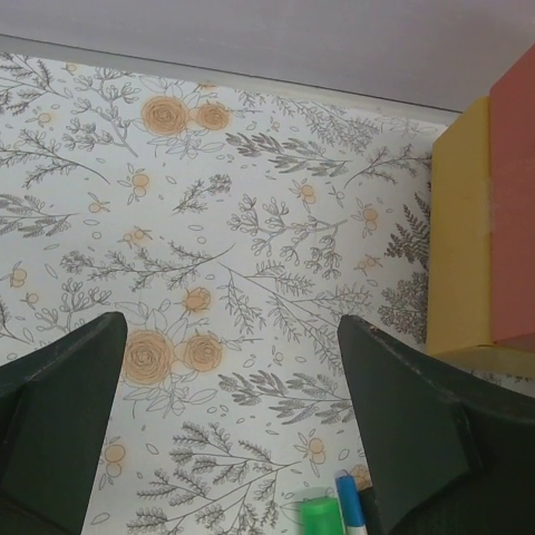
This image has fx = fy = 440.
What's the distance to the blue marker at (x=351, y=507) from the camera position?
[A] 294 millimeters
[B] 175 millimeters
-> A
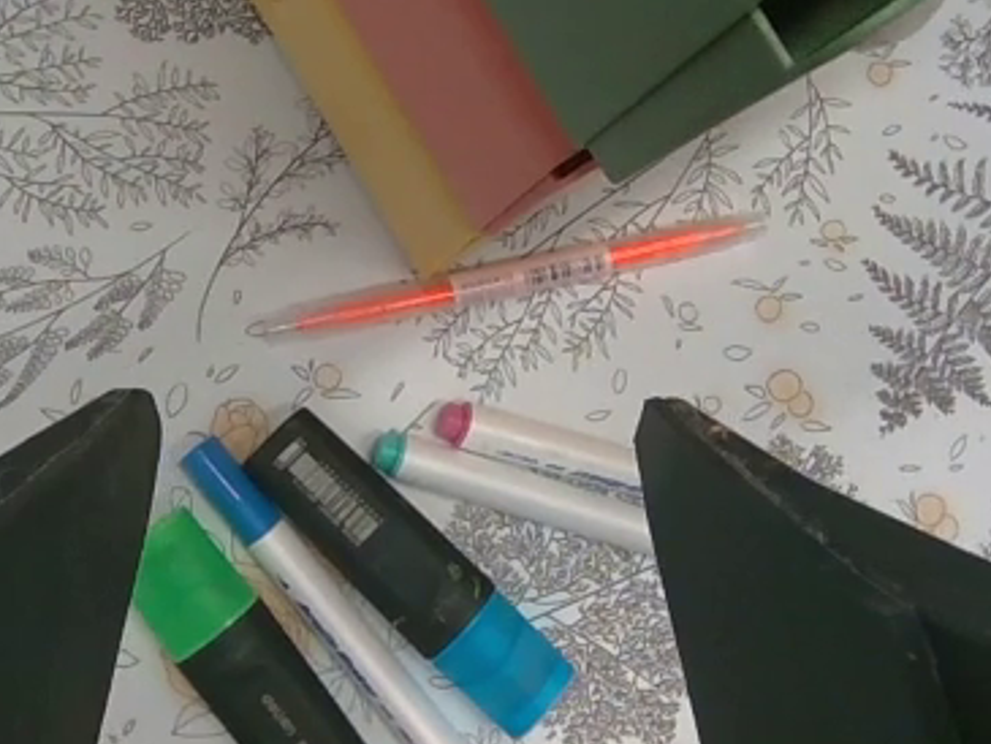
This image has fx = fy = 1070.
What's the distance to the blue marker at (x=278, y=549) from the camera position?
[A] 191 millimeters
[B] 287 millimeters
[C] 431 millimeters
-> B
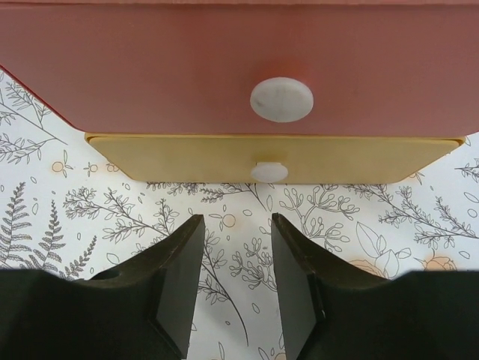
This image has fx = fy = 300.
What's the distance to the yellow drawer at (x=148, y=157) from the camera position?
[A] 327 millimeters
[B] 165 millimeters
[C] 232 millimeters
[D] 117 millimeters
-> B
